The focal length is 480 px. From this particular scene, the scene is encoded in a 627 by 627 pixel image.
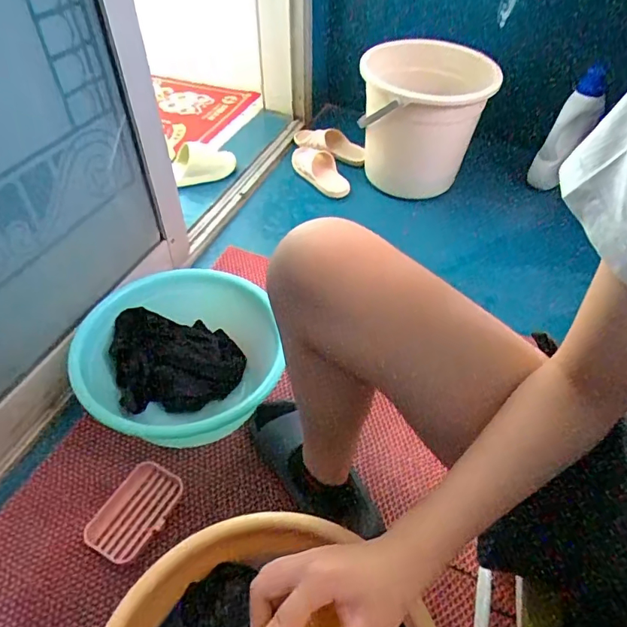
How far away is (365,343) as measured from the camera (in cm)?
50.6

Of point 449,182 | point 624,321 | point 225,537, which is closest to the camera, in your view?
point 624,321

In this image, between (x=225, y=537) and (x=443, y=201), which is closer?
(x=225, y=537)

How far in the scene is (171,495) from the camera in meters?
0.699

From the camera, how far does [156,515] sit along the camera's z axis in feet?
2.235

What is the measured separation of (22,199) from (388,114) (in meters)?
0.720

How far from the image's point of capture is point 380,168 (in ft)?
3.906

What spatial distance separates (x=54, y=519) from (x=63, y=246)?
1.359 ft

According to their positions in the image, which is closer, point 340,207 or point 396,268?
point 396,268

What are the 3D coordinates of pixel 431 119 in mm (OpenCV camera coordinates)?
(261, -429, 1054)

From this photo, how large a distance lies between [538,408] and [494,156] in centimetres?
93.6

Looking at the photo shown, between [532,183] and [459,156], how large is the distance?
195 mm

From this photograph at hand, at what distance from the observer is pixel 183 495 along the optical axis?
704 millimetres

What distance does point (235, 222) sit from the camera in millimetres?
1111

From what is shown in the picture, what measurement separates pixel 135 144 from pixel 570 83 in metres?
0.957

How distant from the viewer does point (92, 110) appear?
68.4 cm

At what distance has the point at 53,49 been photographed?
2.038ft

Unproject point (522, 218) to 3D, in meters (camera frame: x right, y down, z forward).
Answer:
(0.538, -0.245, 1.227)

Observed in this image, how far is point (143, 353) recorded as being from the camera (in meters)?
0.803

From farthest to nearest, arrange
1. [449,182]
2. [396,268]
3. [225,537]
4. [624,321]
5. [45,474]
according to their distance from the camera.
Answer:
[449,182] > [45,474] > [225,537] > [396,268] > [624,321]

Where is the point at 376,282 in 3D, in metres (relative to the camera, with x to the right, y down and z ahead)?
(0.063, -0.031, 0.477)

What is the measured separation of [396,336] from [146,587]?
0.387 meters

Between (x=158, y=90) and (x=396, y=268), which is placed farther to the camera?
(x=158, y=90)
